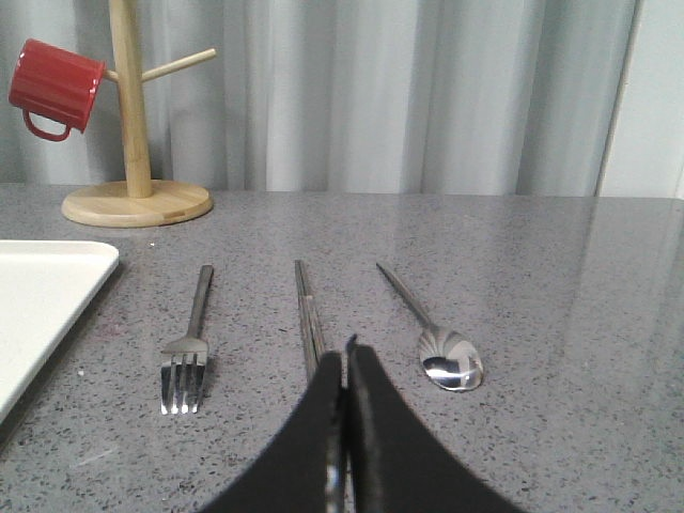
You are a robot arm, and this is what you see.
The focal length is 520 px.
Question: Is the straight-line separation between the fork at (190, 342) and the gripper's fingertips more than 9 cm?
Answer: yes

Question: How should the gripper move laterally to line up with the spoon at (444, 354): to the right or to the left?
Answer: right

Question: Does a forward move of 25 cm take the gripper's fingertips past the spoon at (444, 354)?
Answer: yes

